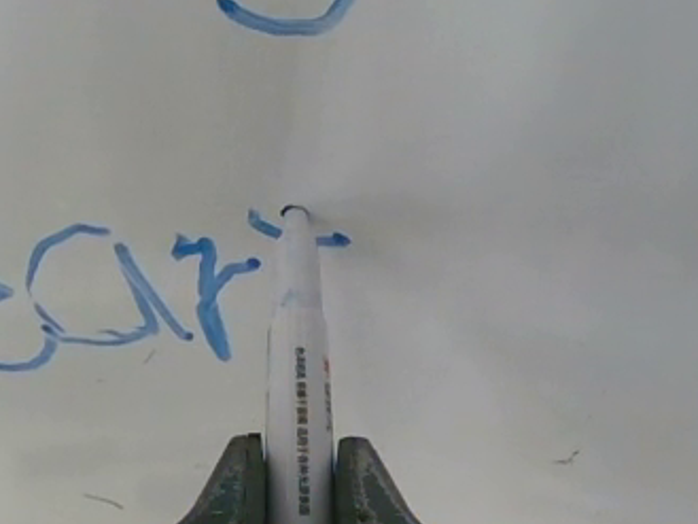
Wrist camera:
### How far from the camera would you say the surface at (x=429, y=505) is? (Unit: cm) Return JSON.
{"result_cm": 25.4}

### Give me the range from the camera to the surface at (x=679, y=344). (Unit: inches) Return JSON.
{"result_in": 8.0}

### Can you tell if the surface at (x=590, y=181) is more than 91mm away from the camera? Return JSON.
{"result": true}

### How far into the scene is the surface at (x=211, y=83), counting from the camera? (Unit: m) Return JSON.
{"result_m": 0.156}

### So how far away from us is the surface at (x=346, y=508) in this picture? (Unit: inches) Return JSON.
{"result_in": 4.0}

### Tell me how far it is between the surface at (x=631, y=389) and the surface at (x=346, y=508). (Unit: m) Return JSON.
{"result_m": 0.131}

